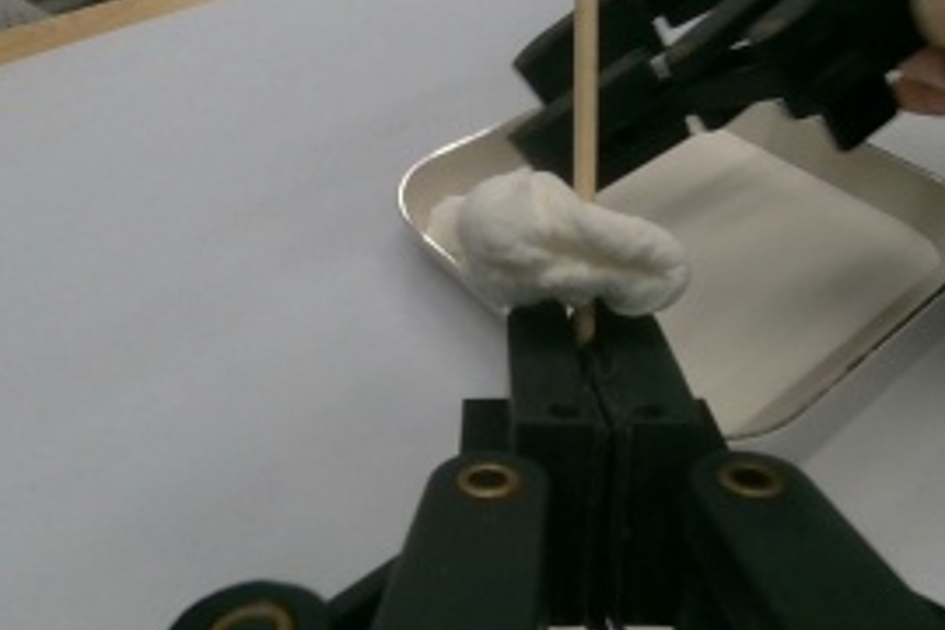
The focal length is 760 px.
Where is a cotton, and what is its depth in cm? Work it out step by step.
Position in the image: (540, 246)
Edges: (555, 299), (562, 183)
Size in the image = sqrt((562 - 555)^2 + (299 - 183)^2) = 116 px
Physical size ≈ 1.5 cm
Depth = focal length * physical size / size in the image = 760 * 1.5 / 116 = 9.8 cm
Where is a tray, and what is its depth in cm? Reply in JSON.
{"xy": [827, 236], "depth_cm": 25.9}
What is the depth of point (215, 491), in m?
0.194
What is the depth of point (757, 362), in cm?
22.0
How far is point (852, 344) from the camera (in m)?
0.225
